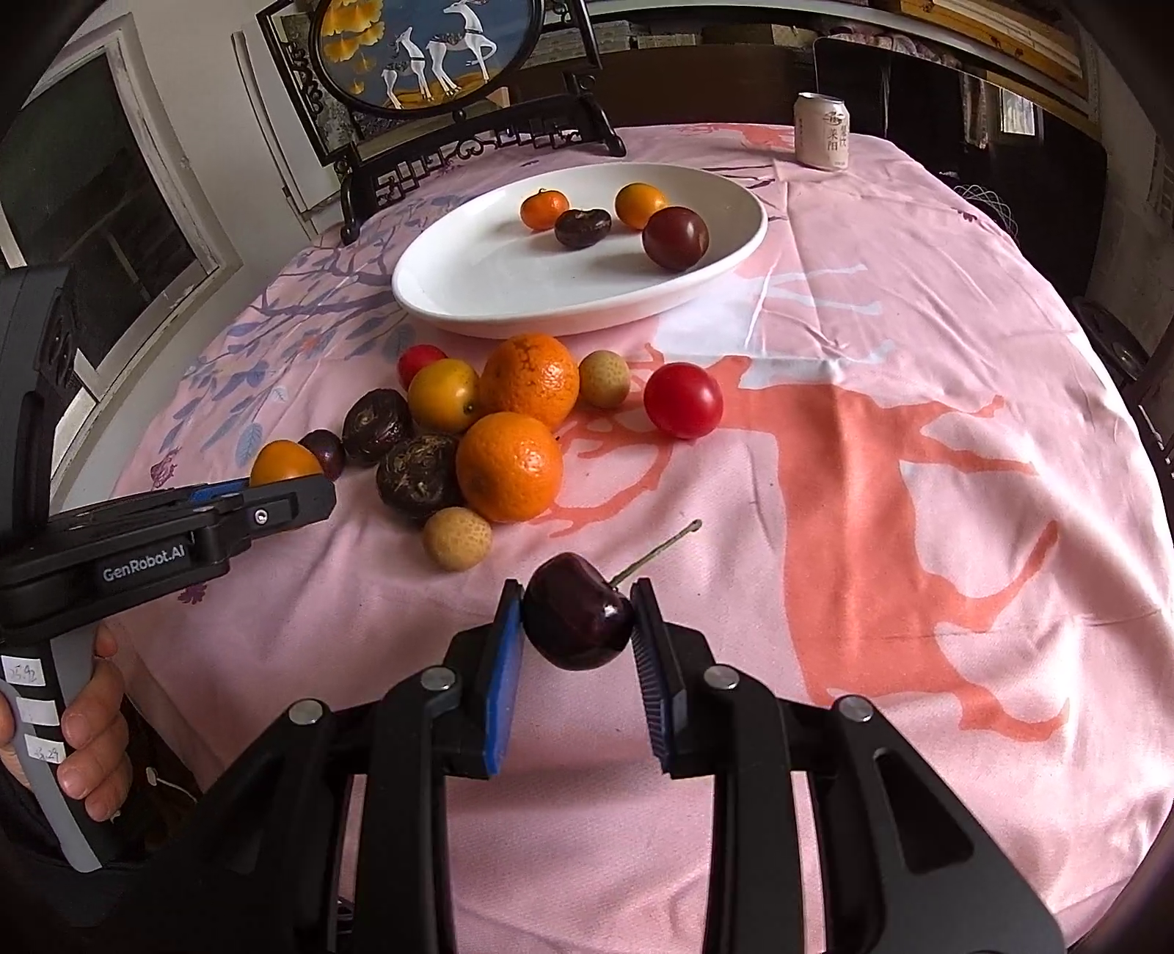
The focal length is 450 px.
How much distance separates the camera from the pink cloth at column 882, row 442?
6.1 in
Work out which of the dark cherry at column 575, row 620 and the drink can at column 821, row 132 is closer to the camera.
the dark cherry
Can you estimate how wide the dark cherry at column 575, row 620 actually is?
1.2 in
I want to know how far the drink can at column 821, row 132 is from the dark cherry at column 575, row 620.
20.8 in
